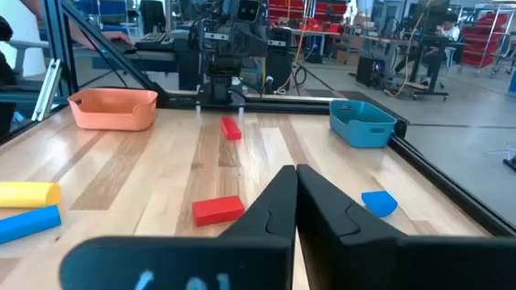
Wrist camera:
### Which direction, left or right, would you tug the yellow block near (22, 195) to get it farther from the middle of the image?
Left

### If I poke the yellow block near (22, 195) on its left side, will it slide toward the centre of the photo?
Yes

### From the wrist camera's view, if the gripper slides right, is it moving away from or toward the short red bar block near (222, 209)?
Away from

